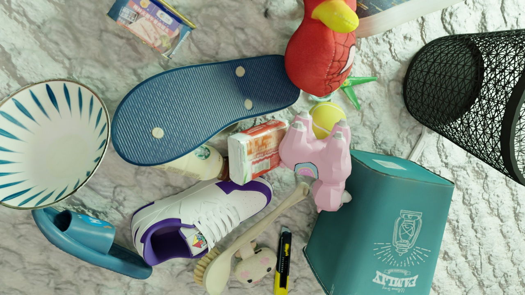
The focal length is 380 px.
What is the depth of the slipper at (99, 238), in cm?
58.0
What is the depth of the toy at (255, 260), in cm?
71.2
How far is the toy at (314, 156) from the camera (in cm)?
58.5
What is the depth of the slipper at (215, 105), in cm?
55.0
